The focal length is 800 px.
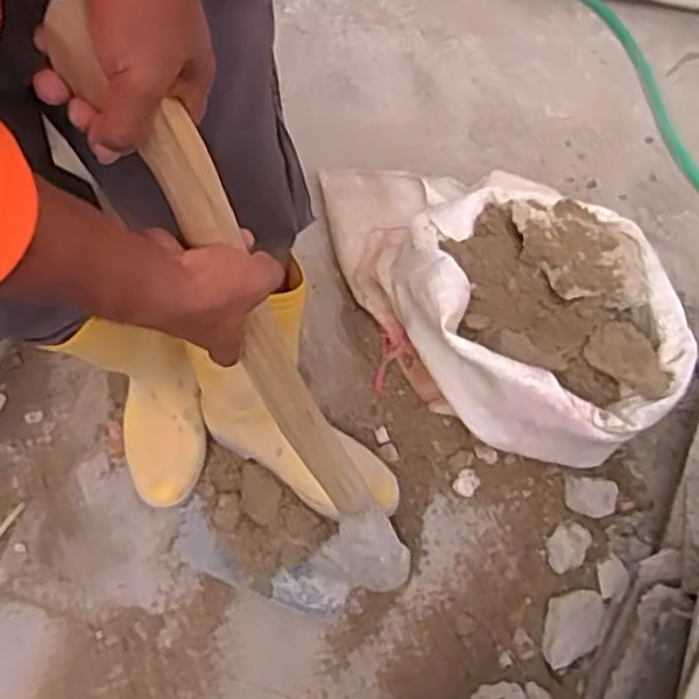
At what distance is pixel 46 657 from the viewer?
3.213 ft

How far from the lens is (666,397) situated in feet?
3.114

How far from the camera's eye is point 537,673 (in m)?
0.979

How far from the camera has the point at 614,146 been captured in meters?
1.234

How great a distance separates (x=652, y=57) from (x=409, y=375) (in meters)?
0.691

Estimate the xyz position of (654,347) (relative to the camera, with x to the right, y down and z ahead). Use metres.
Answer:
(0.360, -0.007, 0.955)

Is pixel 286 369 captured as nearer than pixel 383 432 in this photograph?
Yes

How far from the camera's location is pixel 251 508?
995 millimetres

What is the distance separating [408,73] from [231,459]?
0.672m

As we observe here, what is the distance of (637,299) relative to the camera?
0.963 meters

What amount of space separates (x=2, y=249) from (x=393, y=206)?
2.626ft

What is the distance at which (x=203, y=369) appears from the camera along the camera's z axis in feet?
2.934

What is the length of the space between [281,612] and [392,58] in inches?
33.28

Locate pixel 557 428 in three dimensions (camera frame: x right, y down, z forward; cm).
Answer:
(24.2, 8.6, 95.0)

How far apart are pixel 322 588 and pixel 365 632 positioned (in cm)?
7.7

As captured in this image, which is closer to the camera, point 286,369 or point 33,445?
point 286,369

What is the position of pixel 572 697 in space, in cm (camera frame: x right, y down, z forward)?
(25.4, 39.1, 95.8)

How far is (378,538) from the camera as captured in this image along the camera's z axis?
887mm

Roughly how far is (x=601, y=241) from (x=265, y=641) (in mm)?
641

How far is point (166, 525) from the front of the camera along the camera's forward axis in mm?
1027
